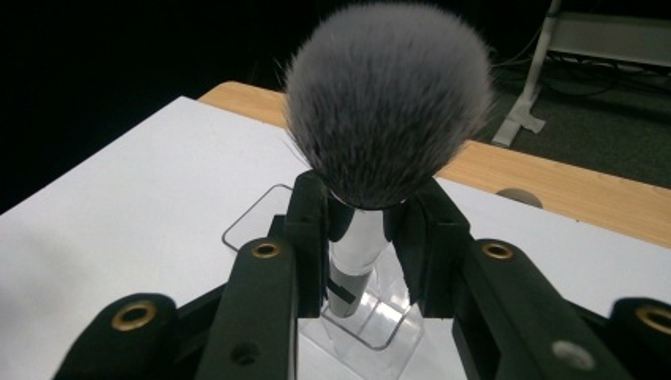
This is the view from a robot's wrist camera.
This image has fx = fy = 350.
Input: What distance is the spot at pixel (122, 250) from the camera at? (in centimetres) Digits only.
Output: 37.3
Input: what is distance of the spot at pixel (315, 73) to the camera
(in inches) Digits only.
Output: 2.5
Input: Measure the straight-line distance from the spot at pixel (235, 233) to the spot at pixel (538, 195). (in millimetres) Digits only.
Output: 319
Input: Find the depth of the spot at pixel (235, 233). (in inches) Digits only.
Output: 9.4
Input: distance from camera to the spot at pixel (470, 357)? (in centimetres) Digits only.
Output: 7.0
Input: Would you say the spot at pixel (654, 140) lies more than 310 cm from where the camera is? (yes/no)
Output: no
